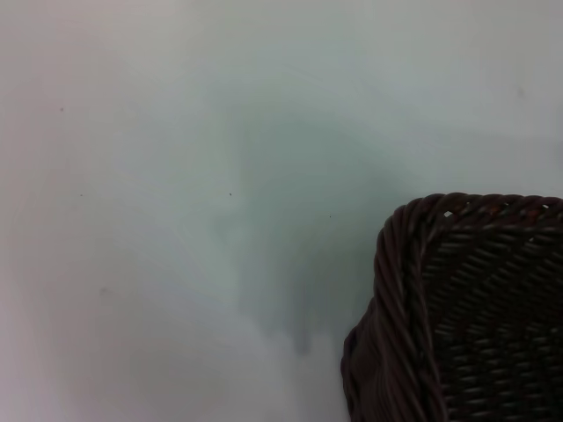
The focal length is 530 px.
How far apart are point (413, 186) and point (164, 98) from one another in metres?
0.165

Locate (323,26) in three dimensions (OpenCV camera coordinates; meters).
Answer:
(0.035, -0.137, 0.395)

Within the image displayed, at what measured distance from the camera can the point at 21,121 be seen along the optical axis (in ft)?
0.933

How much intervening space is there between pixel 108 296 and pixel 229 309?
5.9cm

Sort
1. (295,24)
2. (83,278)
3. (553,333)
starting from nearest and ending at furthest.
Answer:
(83,278), (553,333), (295,24)

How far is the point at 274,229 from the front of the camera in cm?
30.1

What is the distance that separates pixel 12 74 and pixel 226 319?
17.8 centimetres

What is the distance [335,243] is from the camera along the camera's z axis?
0.309 meters

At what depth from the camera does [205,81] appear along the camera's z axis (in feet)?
1.102

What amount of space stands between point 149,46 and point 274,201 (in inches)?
5.01

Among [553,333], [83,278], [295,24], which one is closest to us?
[83,278]

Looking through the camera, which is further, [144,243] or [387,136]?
[387,136]

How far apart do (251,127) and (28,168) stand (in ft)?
0.417

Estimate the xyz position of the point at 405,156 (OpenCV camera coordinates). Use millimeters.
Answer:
(86, -38, 357)

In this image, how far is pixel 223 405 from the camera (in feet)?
0.822

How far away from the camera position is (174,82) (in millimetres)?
328

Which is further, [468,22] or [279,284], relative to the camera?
[468,22]

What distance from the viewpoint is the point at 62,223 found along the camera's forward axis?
10.48 inches

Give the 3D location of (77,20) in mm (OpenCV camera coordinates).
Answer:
(-119, -117, 327)

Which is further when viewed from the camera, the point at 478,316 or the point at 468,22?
the point at 468,22

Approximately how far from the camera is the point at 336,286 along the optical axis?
296mm

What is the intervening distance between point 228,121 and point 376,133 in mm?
102

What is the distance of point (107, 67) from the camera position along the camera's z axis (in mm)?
318
